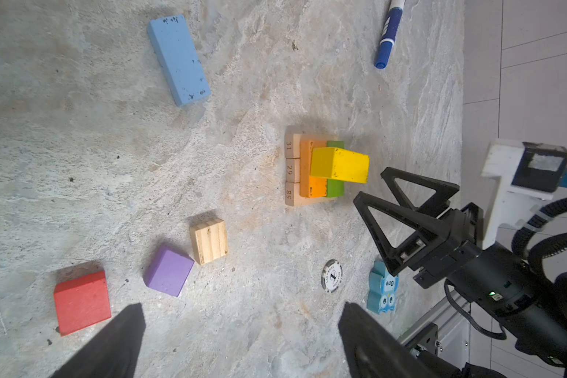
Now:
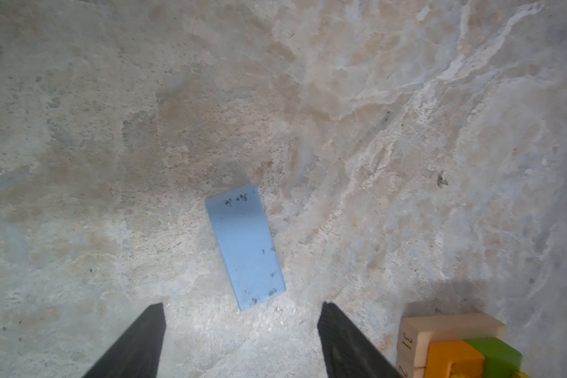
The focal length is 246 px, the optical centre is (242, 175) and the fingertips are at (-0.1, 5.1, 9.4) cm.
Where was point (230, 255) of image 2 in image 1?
[170, 60]
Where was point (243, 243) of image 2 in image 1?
[178, 52]
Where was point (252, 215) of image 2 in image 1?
[182, 33]
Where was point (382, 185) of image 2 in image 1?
[261, 42]
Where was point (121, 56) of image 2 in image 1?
out of view
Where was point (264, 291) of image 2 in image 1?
[197, 90]
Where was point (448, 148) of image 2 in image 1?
[295, 26]
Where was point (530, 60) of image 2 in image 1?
out of view
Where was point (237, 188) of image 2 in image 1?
[170, 16]
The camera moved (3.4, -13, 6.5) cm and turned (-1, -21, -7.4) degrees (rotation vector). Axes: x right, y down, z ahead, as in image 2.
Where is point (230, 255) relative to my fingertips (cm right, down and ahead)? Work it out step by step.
Match in image 1: (170, 60)
Lens distortion: small, but non-square pixels can throw off triangulation
Estimated depth ≈ 13.3 cm
Right of the camera ≈ -0.6 cm
Down from the camera ≈ 4.0 cm
Offset = (right, down, depth) - fingertips = (-0.6, 4.0, 13.3) - (-0.1, 5.1, 9.4) = (-0.5, -1.1, 3.9) cm
If I closed now, would that point be between the fingertips? no
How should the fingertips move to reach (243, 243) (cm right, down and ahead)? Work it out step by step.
Match in image 1: (178, 52)
Lens distortion: small, but non-square pixels can throw off triangulation
Estimated depth ≈ 13.3 cm
Right of the camera ≈ 0.1 cm
Down from the camera ≈ 3.5 cm
Offset = (right, down, depth) - fingertips = (0.1, 3.5, 13.3) - (-0.1, 5.1, 9.4) = (0.2, -1.6, 3.9) cm
If I closed now, would that point be between the fingertips? no
